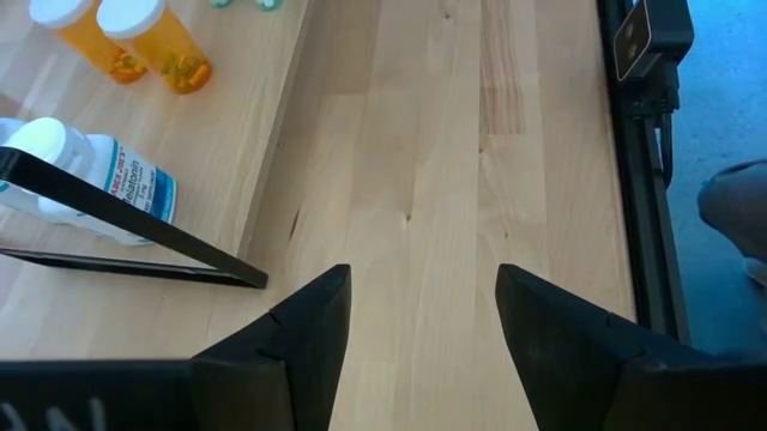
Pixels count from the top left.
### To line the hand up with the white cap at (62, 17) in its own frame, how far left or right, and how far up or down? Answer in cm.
23.5 cm left / 9.6 cm up

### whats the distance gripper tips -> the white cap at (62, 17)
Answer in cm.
32.3 cm

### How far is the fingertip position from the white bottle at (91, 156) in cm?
20.3 cm

